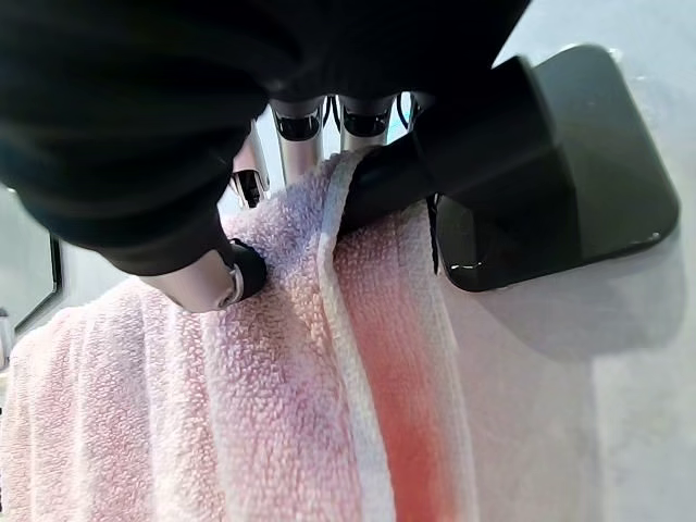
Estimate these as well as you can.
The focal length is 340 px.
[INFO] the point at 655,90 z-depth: 15cm
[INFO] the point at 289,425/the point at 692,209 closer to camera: The point at 289,425
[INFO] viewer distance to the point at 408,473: 13cm
